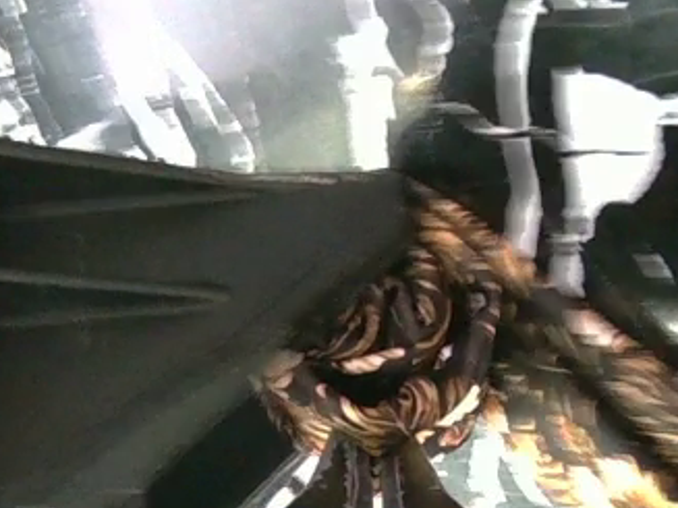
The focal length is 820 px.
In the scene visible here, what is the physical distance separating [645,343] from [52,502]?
8.3 centimetres

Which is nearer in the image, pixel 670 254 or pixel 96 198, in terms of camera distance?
pixel 670 254

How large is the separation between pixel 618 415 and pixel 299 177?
64mm

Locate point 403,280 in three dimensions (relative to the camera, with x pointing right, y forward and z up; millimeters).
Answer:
(11, 139, -5)

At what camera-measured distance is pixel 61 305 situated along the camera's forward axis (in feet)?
0.390

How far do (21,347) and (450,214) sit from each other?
0.070 meters

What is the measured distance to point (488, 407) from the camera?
0.503 feet

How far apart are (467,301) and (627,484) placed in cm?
4.0

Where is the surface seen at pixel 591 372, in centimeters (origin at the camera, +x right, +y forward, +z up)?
(4.0, 12.5, -1.9)

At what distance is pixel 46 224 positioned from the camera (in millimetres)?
130

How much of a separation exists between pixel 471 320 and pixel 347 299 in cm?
2.2

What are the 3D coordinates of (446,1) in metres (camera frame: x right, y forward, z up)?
(0.015, 0.112, 0.034)

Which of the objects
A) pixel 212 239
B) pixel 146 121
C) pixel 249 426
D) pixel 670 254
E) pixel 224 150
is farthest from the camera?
pixel 146 121

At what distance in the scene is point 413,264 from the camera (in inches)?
5.49

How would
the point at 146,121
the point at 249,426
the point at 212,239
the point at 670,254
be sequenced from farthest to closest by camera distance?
the point at 146,121 → the point at 249,426 → the point at 212,239 → the point at 670,254

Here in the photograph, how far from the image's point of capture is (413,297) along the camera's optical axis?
137 millimetres

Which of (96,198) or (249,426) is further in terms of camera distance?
(249,426)

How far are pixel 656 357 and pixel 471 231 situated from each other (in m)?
0.036

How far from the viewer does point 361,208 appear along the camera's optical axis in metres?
0.130

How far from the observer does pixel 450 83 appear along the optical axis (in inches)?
4.75

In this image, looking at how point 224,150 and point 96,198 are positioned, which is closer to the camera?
point 96,198

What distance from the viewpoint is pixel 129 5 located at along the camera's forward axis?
20.7cm

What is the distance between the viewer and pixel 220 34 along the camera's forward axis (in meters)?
0.174
